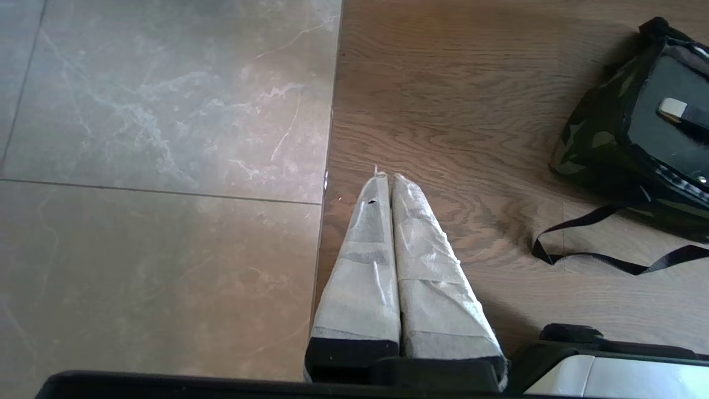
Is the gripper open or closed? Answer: Closed, or nearly so
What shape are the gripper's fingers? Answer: Long and tapered
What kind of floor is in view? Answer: The floor is part grey-beige tile and part brown wood.
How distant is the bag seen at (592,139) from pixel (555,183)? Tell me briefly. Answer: The bag seen at (592,139) lies at a distance from pixel (555,183) of about 11.7 centimeters.
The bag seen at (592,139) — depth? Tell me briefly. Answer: The estimated depth of the bag seen at (592,139) from the camera is 56.4 centimeters.
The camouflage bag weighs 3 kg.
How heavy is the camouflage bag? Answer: The camouflage bag weighs 3 kg.
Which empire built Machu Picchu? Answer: Machu Picchu was built by the Inca Empire.
